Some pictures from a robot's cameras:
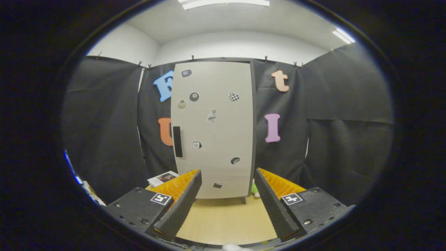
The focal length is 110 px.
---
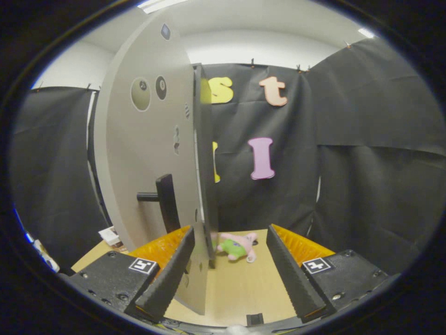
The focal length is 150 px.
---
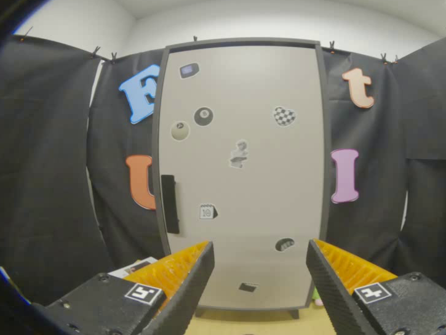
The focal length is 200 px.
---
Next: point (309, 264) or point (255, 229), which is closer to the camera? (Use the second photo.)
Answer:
point (309, 264)
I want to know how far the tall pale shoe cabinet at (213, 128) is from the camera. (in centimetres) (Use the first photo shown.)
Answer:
44.7 cm
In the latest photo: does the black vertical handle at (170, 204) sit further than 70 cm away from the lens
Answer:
no
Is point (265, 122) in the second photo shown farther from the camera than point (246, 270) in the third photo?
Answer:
yes
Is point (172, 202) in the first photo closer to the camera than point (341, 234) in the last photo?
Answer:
yes
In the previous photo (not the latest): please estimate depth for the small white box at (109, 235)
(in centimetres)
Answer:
61.7 cm
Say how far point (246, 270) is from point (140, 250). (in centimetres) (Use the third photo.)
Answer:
79.2 cm
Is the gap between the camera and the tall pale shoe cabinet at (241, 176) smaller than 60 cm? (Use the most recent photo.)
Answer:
yes
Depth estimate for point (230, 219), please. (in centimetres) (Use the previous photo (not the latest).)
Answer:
117.0 cm
